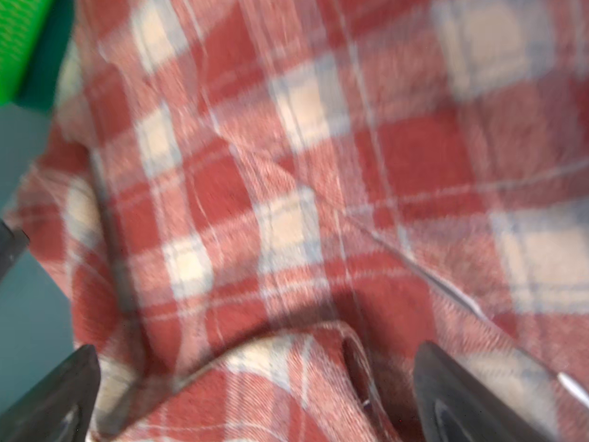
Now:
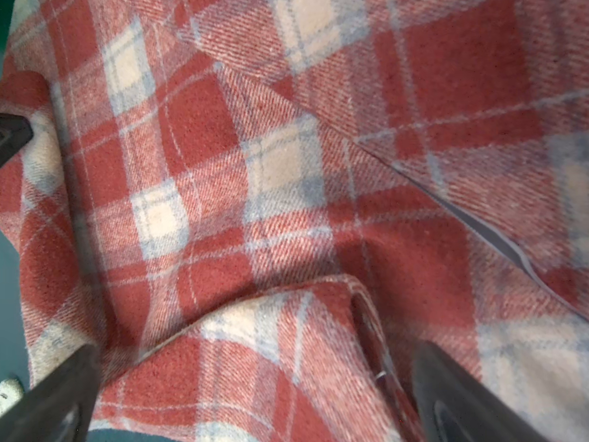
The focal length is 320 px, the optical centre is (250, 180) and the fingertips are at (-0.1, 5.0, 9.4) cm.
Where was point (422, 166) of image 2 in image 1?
[394, 234]
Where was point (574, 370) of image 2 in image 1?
[520, 393]
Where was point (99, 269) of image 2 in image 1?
[136, 306]
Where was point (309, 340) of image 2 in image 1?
[312, 374]
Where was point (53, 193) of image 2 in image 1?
[95, 247]
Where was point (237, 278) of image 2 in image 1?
[254, 319]
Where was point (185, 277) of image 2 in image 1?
[212, 317]
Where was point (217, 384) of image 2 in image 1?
[241, 407]
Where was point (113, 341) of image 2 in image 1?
[150, 370]
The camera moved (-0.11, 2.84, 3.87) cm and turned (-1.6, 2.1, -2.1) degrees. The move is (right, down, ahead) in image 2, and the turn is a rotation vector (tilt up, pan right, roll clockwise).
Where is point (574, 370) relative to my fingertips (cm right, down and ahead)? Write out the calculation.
In image 1: (520, 393)
Lens distortion: small
Without the rotation = (520, 393) rotated by (1.6, -2.1, 2.1) degrees = (489, 384)
Disparity in x = 489 - 574 = -85 px
Pixels from centre = 489 - 250 = 239 px
Depth = (focal length × move right - pixels from centre × move ahead) / disparity = (320 × (-0.11) - 239 × 3.87) / (-85) = (-35.2 - 924.93) / (-85) = -960.13 / (-85) = 11.3 cm
Right of the camera ≈ 11.5 cm
Down from the camera ≈ 6.3 cm
From the fingertips = (right, down, depth) - fingertips = (11.5, 6.3, 11.3) - (-0.1, 5.0, 9.4) = (11.6, 1.3, 1.9) cm
Is that point where the fingertips would close? no
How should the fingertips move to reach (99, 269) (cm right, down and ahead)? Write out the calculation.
In image 1: (136, 306)
Lens distortion: small, but non-square pixels can throw off triangulation
Estimated depth ≈ 22.7 cm
Right of the camera ≈ -10.8 cm
Down from the camera ≈ 6.0 cm
From the fingertips = (right, down, depth) - fingertips = (-10.8, 6.0, 22.7) - (-0.1, 5.0, 9.4) = (-10.7, 1.0, 13.3) cm
Is that point where the fingertips would close? no
